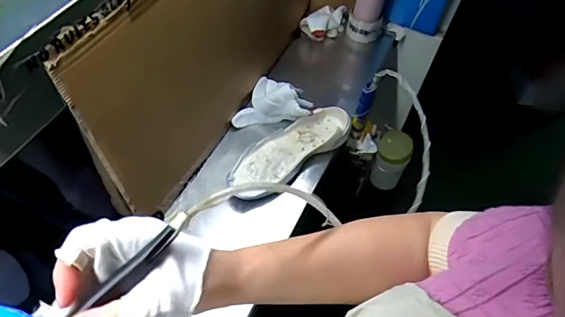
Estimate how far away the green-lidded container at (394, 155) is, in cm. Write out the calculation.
Edges: (403, 132), (375, 187)
True size ≈ 13.9 cm
Size in pixels = √((403 − 375)² + (187 − 132)²) = 62 px
Focal length ≈ 420 px
Depth = focal length × true size / size in pixels = 420 × 13.9 / 62 = 94.2 cm
